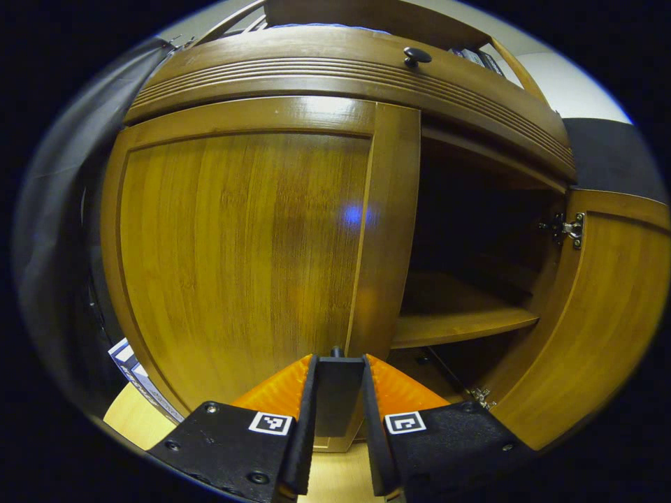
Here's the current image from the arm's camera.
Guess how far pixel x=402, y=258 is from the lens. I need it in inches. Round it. The depth of pixel x=402, y=258 is 6 in.
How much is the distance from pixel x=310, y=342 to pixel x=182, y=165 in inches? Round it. Measured in 3D, the distance from pixel x=310, y=342 to pixel x=182, y=165 is 7 in.
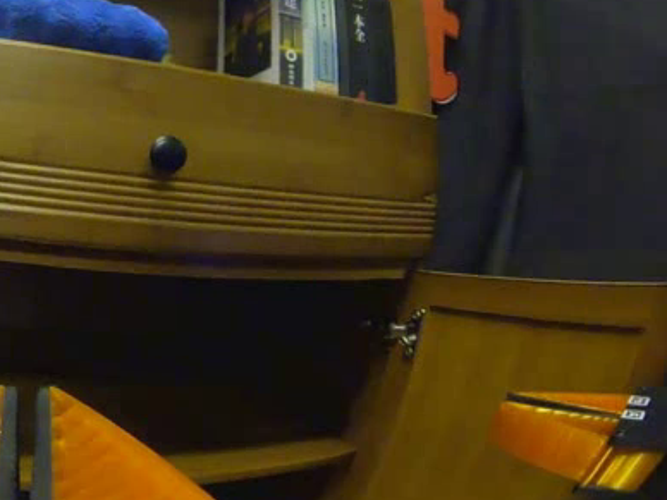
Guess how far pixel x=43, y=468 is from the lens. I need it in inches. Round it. The depth of pixel x=43, y=468 is 4 in.
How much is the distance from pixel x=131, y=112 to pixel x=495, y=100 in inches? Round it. Measured in 3D, the distance from pixel x=131, y=112 to pixel x=495, y=100 is 36 in.
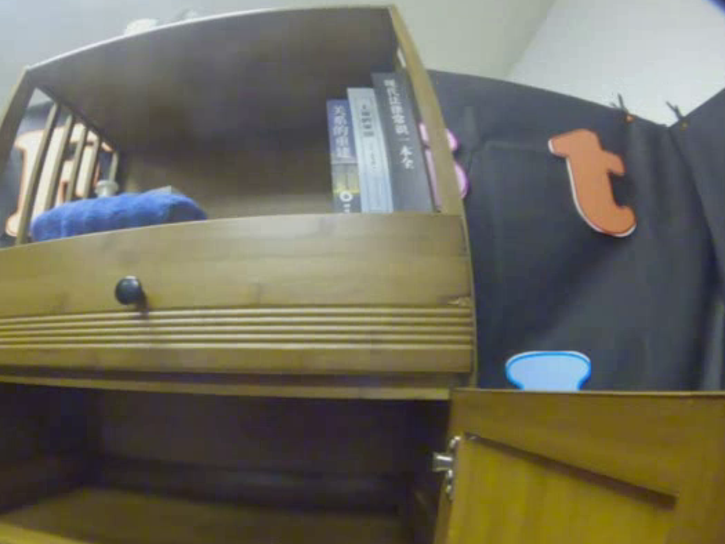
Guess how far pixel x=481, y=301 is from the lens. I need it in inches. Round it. The depth of pixel x=481, y=301 is 29 in.
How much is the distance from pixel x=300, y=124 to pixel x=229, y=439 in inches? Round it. Measured in 3D, the distance from pixel x=300, y=124 to pixel x=229, y=439 is 24 in.
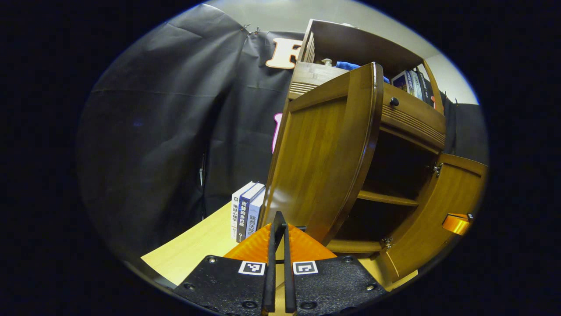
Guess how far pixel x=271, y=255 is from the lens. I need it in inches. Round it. The depth of pixel x=271, y=255 is 3 in.
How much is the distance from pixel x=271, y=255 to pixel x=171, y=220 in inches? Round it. Measured in 3D, the distance from pixel x=271, y=255 to pixel x=171, y=220 is 26 in.
